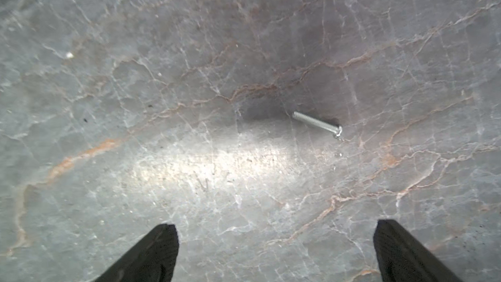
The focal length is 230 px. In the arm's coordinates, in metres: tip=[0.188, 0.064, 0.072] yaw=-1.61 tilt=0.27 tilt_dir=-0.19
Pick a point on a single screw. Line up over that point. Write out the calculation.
Single screw: pixel (316, 123)
Going straight down, the gripper lands at: (273, 168)
Gap right in the image ~ 0.027 m
Gap up in the image ~ 0.031 m
Image right, in the arm's axes = (cos(yaw), sin(yaw)) = (cos(-1.61), sin(-1.61)) = (-0.039, -0.999)
Image up, in the arm's axes = (-sin(yaw), cos(yaw)) = (0.999, -0.039)
Move = gap right * image right + gap up * image up = 0.027 * (-0.039, -0.999) + 0.031 * (0.999, -0.039) = (0.030, -0.028) m
New position = tip + move = (0.188, 0.064) + (0.030, -0.028) = (0.218, 0.036) m
Distance to move = sqrt(0.030**2 + (-0.028)**2) = 0.041 m
Lined up before the move (within 0.02 m)? 0.041 >= 0.02, so no
